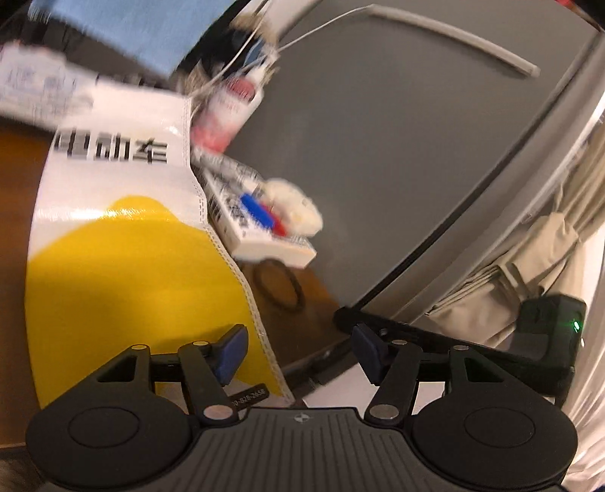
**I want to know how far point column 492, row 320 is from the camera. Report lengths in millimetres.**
Approximately 529mm.

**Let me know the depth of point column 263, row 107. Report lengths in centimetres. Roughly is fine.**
Approximately 46cm.

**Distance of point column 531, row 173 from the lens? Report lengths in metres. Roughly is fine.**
Approximately 0.23m.

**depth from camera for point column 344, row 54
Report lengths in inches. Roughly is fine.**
Approximately 15in.

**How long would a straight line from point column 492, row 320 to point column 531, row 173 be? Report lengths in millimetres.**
Approximately 411mm.

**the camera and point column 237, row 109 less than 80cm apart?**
Yes.

